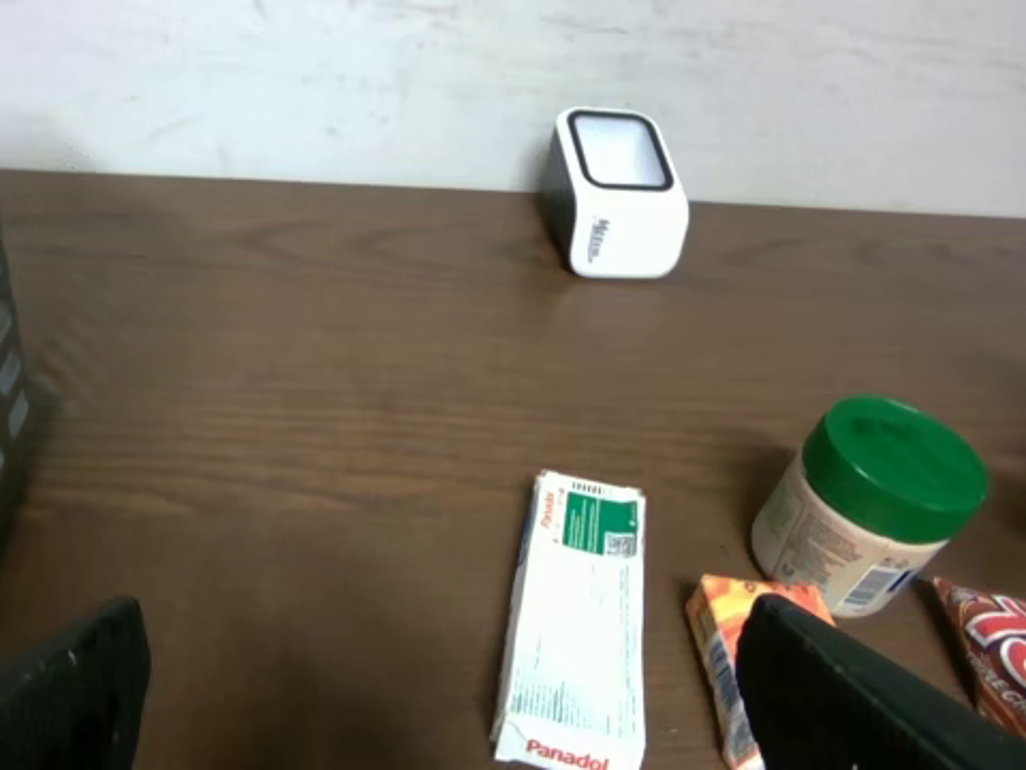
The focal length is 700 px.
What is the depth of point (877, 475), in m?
0.27
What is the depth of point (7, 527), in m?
0.31
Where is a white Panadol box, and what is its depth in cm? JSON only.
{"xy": [569, 709], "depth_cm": 25.3}
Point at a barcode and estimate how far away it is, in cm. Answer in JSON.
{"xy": [620, 544], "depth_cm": 31.3}
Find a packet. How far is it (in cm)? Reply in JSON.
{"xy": [1005, 627], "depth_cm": 30.0}
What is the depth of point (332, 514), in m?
0.34
